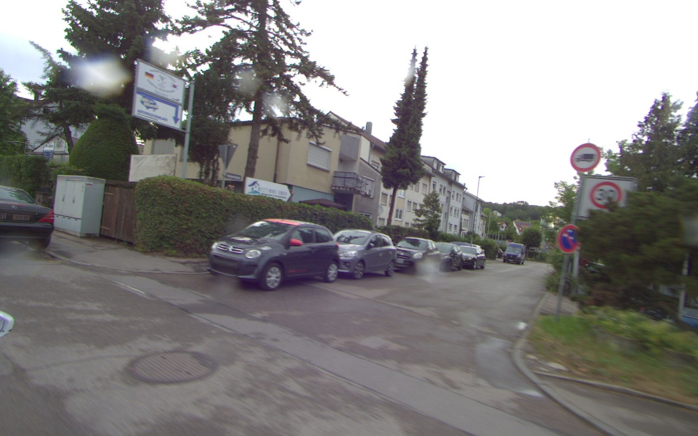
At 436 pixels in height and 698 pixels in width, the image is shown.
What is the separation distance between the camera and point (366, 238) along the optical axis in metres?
13.7

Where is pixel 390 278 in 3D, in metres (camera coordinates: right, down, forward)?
(1.34, 1.63, 11.87)

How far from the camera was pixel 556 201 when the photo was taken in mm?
25966

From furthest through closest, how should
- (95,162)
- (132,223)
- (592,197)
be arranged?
(95,162)
(132,223)
(592,197)

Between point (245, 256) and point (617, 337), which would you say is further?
point (245, 256)

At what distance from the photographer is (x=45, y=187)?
13463 mm

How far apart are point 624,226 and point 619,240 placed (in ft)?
0.80

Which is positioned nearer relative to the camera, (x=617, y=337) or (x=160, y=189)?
(x=617, y=337)

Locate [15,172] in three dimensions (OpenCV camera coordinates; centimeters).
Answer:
(-1331, -213, 1424)

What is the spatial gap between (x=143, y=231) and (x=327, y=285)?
5.02 meters

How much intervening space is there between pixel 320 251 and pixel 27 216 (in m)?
6.15

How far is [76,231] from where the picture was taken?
34.4ft

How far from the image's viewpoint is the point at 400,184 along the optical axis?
71.4ft

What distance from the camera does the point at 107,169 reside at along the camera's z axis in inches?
486

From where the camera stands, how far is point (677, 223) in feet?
16.9

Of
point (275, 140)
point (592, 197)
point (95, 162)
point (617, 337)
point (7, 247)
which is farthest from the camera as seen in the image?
point (275, 140)

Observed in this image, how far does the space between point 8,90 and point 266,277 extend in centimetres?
2495

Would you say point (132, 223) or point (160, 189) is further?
point (132, 223)

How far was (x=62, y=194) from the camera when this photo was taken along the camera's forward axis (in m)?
11.1

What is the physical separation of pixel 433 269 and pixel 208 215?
10.7 meters

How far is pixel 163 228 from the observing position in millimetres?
9210

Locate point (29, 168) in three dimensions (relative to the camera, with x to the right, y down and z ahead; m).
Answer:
(-12.02, -2.12, 13.42)

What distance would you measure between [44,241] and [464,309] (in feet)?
31.8
